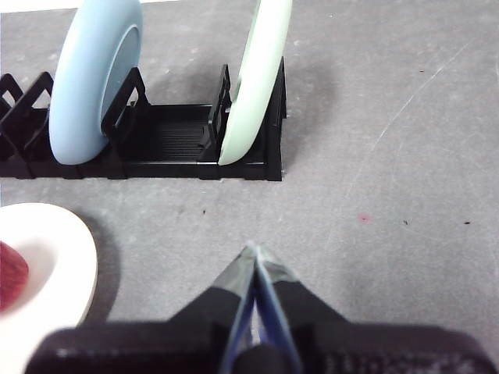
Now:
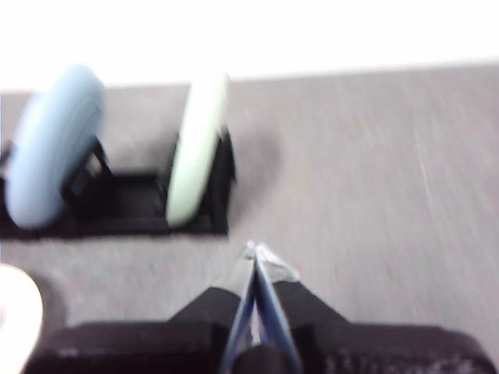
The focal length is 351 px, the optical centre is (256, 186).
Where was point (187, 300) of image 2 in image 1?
[242, 247]
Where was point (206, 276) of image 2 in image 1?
[261, 221]
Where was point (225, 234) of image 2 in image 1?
[279, 179]
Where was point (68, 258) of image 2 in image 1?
[115, 197]
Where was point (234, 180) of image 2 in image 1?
[287, 120]
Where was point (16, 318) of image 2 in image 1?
[67, 257]
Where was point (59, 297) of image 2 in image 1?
[110, 237]
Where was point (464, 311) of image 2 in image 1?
out of view
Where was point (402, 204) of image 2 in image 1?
[482, 151]
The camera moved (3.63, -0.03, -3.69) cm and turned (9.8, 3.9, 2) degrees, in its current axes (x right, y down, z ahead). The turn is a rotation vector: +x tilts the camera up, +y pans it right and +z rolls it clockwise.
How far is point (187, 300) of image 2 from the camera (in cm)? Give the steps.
Same point in image 1: (242, 247)
Lens distortion: small
Without the rotation = (242, 247) rotated by (-9.8, -3.9, -2) degrees = (220, 313)
Shift in x = 220 - 187 = 33 px
Pixels from centre = 220 - 256 = -36 px
Depth = (focal length * move right - pixels from centre * move ahead) / shift = (351 * 3.63 - (-36) * (-3.69)) / 33 = (1274.13 - 132.84) / 33 = 1141.29 / 33 = 34.6 cm
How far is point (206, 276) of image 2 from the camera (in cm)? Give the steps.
Same point in image 1: (261, 221)
Lens distortion: small
Without the rotation = (261, 221) rotated by (-9.8, -3.9, -2) degrees = (239, 284)
Shift in x = 239 - 206 = 33 px
Pixels from centre = 239 - 256 = -17 px
Depth = (focal length * move right - pixels from centre * move ahead) / shift = (351 * 3.63 - (-17) * (-3.69)) / 33 = (1274.13 - 62.73) / 33 = 1211.4 / 33 = 36.7 cm
